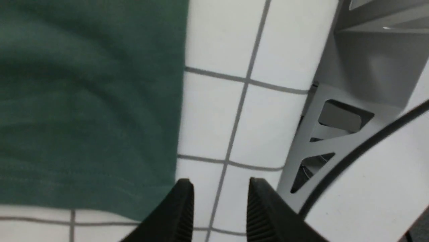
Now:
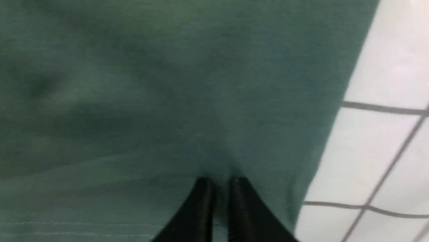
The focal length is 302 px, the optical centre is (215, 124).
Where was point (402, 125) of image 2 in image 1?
[233, 89]
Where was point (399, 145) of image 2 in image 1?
[235, 105]
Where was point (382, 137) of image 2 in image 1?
[222, 99]
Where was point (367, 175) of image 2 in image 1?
[218, 131]
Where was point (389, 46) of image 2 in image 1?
[209, 29]
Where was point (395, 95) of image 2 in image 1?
[222, 65]
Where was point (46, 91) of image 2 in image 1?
out of view
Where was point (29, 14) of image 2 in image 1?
out of view
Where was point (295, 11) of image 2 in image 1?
out of view
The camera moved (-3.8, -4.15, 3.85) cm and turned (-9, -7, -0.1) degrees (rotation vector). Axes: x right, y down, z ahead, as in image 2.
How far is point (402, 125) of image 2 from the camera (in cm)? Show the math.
Same point in image 1: (233, 89)
Lens distortion: small
Corrected for the turn = (233, 89) rotated by (9, 7, 0.1) degrees = (272, 39)
Disparity in x = 272 - 402 = -130 px
Pixels from centre = 272 - 215 = 57 px
Depth = (focal length * move right - pixels from centre * move ahead) / disparity = (302 * (-3.8) - 57 * 3.85) / (-130) = (-1147.6 - 219.45) / (-130) = -1367.05 / (-130) = 10.5 cm
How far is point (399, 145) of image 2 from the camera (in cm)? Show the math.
Same point in image 1: (235, 105)
Lens distortion: small
Corrected for the turn = (235, 105) rotated by (9, 7, 0.1) degrees = (274, 56)
Disparity in x = 274 - 399 = -125 px
Pixels from centre = 274 - 215 = 59 px
Depth = (focal length * move right - pixels from centre * move ahead) / disparity = (302 * (-3.8) - 59 * 3.85) / (-125) = (-1147.6 - 227.15) / (-125) = -1374.75 / (-125) = 11.0 cm
